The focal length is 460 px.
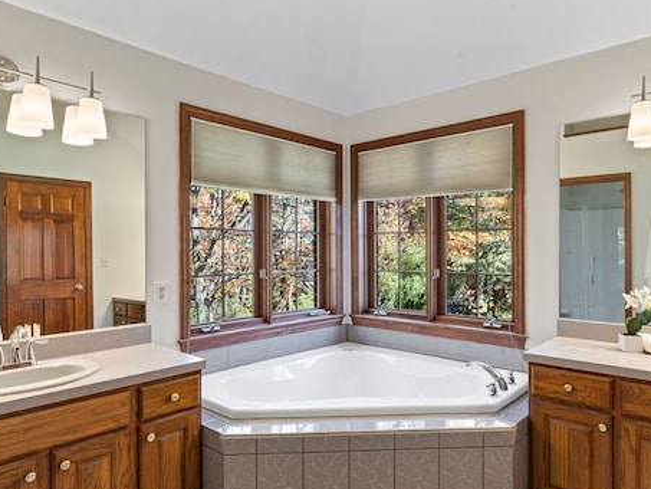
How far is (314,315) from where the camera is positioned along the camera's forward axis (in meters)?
3.68

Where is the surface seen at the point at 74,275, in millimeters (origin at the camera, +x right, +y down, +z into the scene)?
(-1261, 159, 2364)

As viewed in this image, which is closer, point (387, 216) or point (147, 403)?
point (147, 403)

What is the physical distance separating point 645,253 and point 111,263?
9.49 ft

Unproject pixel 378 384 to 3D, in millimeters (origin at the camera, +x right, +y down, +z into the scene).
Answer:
(380, 992, 3183)

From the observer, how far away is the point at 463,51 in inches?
106

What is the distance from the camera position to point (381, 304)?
12.4ft

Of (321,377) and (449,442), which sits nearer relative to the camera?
(449,442)

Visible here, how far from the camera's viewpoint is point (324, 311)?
3.76m

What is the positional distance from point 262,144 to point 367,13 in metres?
1.24

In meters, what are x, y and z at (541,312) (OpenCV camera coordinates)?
(1.35, 0.43, 2.79)

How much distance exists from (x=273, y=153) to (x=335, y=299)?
1.28 meters

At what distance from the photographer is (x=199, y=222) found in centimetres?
306

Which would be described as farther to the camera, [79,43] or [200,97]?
[200,97]

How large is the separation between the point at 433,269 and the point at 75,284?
232 centimetres

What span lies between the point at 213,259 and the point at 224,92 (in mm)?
1099

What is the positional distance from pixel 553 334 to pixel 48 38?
3176mm

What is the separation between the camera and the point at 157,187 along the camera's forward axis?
2728 mm

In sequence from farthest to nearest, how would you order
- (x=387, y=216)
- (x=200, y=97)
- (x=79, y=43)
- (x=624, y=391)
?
1. (x=387, y=216)
2. (x=200, y=97)
3. (x=79, y=43)
4. (x=624, y=391)

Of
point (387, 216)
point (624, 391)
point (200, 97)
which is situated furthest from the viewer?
point (387, 216)

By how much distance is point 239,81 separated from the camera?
3.14 metres

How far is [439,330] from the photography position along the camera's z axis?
3232 millimetres

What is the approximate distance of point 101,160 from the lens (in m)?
2.49
